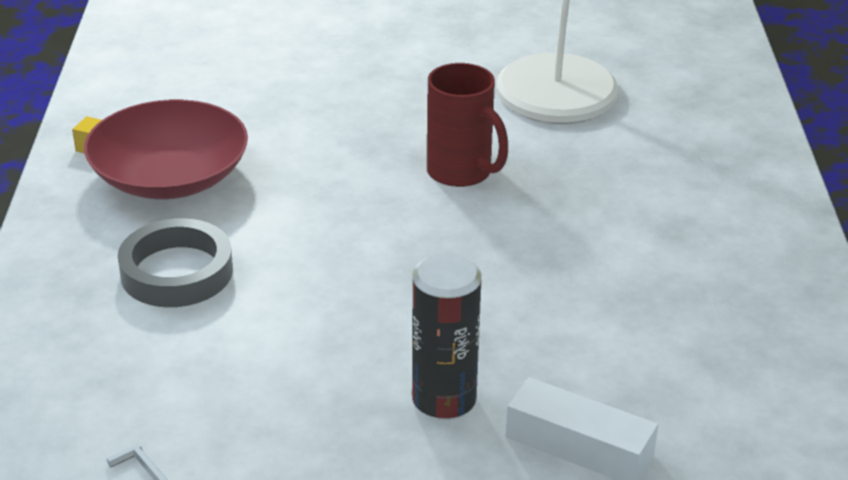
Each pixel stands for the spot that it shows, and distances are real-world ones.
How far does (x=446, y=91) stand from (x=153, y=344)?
0.400 m

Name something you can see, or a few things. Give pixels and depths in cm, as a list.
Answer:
- can [445,335]: 113.8 cm
- mug [463,125]: 142.2 cm

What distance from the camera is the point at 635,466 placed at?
1.126 m

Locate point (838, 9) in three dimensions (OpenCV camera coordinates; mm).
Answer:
(879, -489, 3147)

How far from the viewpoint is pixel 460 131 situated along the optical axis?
4.678 ft

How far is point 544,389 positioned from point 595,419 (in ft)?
0.166

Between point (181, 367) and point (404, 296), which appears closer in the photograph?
point (181, 367)

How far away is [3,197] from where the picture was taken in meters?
2.558

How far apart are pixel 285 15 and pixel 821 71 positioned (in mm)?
1521

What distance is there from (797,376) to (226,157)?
23.43 inches

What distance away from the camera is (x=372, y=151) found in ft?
4.968

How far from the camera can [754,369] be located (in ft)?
4.099

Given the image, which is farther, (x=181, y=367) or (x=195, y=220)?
(x=195, y=220)

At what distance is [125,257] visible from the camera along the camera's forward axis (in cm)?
132.7

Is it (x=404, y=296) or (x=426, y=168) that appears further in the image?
(x=426, y=168)

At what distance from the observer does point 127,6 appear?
1.763m

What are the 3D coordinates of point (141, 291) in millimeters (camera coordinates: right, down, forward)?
(-249, 45, 1305)

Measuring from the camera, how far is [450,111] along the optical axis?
4.641 feet
